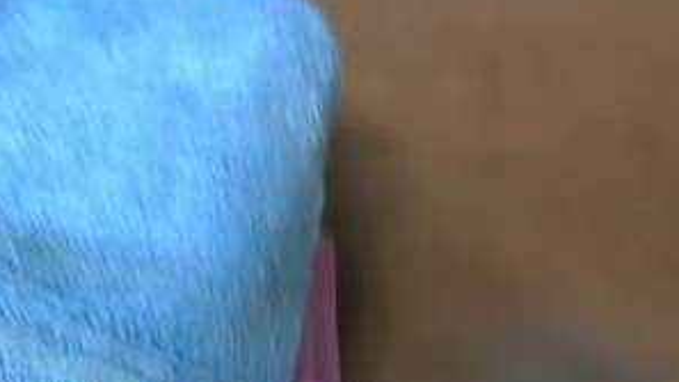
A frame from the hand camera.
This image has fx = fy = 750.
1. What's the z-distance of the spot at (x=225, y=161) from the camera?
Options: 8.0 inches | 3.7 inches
8.0 inches
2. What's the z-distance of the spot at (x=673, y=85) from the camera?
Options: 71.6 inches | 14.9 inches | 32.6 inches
14.9 inches
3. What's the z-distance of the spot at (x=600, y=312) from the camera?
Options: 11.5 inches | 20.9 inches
11.5 inches
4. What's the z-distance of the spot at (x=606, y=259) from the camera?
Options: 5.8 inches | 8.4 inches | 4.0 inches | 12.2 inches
12.2 inches
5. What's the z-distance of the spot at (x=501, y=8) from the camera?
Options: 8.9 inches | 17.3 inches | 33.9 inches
17.3 inches
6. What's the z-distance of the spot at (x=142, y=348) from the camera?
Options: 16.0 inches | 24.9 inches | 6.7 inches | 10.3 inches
6.7 inches
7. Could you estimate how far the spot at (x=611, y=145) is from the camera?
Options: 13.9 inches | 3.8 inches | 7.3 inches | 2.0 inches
13.9 inches
